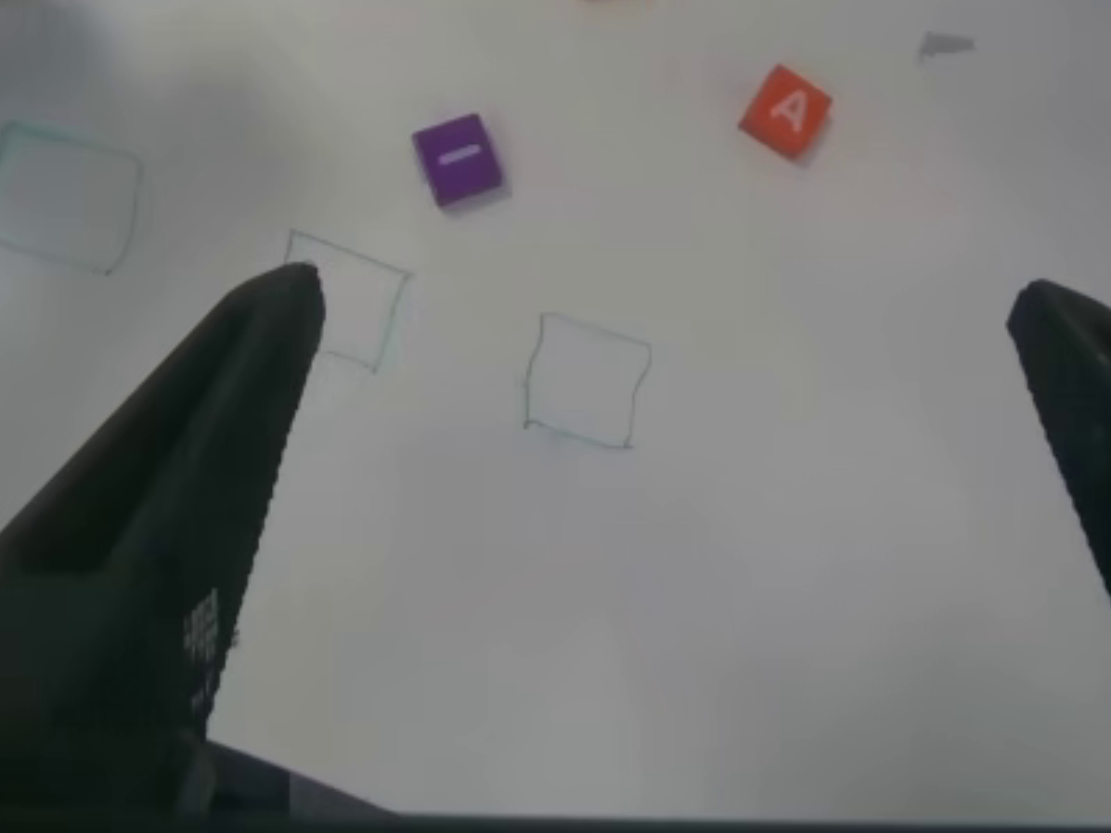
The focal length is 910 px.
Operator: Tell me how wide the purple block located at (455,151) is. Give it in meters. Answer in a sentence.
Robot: The purple block located at (455,151) has a width of 0.030 meters.
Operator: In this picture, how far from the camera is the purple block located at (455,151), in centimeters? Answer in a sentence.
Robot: Looking through the camera, the purple block located at (455,151) is about 37.6 centimeters away.
